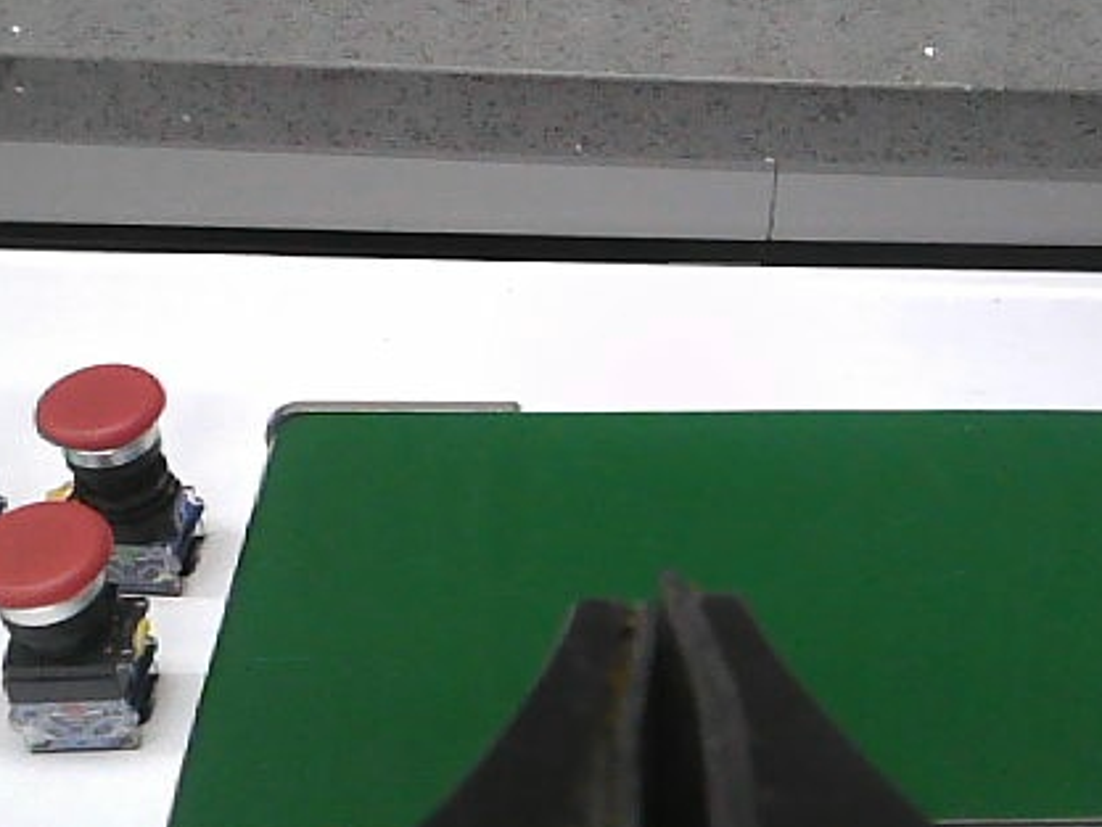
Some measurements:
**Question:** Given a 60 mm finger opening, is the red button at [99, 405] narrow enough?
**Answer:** yes

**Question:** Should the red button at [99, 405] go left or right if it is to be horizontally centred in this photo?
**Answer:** right

